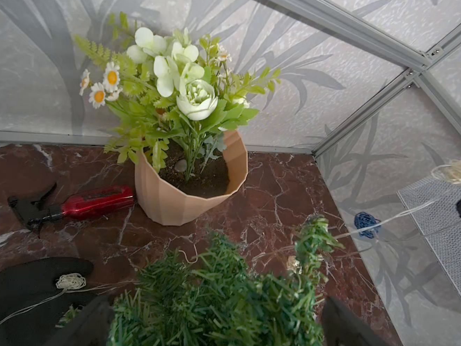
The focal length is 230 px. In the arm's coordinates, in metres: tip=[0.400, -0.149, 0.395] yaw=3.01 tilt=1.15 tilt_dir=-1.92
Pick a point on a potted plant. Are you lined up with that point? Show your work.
Potted plant: pixel (172, 91)
Going straight down, the gripper lands at: (150, 331)
Error right in the picture ≈ -0.020 m (measured parallel to the ground, though from here the point appears right of the landing spot)
Error up in the picture ≈ 0.213 m
Picture right, in the arm's axes = (cos(yaw), sin(yaw)) = (cos(3.01), sin(3.01)) = (-0.991, 0.131)
Picture up, in the arm's axes = (-sin(yaw), cos(yaw)) = (-0.131, -0.991)
Move = error right × picture right + error up × picture up = -0.020 × (-0.991, 0.131) + 0.213 × (-0.131, -0.991) = (-0.008, -0.214) m
Target = tip + move = (0.400, -0.149) + (-0.008, -0.214) = (0.392, -0.363) m
Distance to move = √((-0.008)² + (-0.214)²) = 0.214 m
Lined up (within 0.02 m)? 0.214 ≥ 0.02, so no
